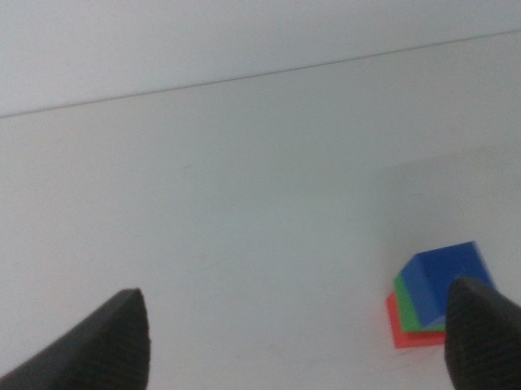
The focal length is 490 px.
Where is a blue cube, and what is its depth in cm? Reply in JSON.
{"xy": [439, 265], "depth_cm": 38.6}
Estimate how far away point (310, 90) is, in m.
0.653
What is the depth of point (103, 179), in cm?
58.0
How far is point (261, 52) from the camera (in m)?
0.604
